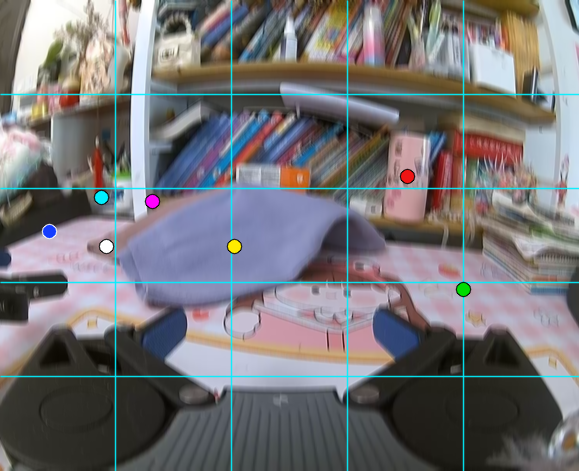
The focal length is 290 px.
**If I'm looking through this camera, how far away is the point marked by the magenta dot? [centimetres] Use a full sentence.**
As far as I can tell, the point marked by the magenta dot is 59.1 cm from the camera.

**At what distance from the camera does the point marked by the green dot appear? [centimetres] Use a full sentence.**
Relative to the camera, the point marked by the green dot sits at a depth of 33.8 cm.

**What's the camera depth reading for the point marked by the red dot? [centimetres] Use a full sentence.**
As far as I can tell, the point marked by the red dot is 48.9 cm from the camera.

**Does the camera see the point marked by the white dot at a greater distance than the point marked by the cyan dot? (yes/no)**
No.

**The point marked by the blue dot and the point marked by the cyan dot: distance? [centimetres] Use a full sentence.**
A string stretched from the point marked by the blue dot to the point marked by the cyan dot would measure 24.5 cm.

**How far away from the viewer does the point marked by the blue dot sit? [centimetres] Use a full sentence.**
In this image, the depth of the point marked by the blue dot is roughly 47.9 cm.

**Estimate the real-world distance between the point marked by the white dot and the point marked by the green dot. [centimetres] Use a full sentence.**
The estimated distance from the point marked by the green dot to the point marked by the white dot is 53.5 cm.

